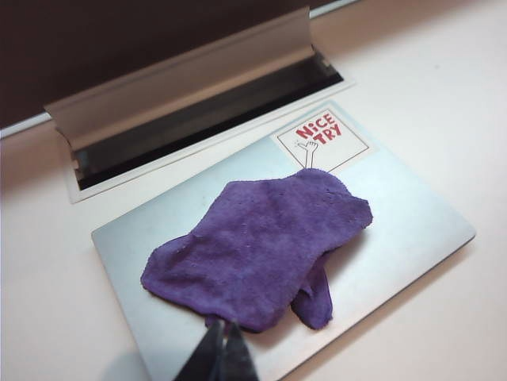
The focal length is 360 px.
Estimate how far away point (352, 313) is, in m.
0.322
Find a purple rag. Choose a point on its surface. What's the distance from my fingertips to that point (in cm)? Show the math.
Where the fingertips would meet: at (225, 335), depth ≈ 9.5 cm
Purple rag: at (252, 258), depth ≈ 31.7 cm
Ahead = object depth - fingertip depth = 31.7 - 9.5 = 22.2 cm
Right of the fingertips ≈ 0.2 cm
Down from the fingertips ≈ 2.1 cm
Straight-line distance = sqrt(ahead^2 + right^2 + down^2) = sqrt(22.2^2 + 0.2^2 + 2.1^2) = 22.3 cm
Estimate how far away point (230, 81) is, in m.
0.528
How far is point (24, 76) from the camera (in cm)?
44.2
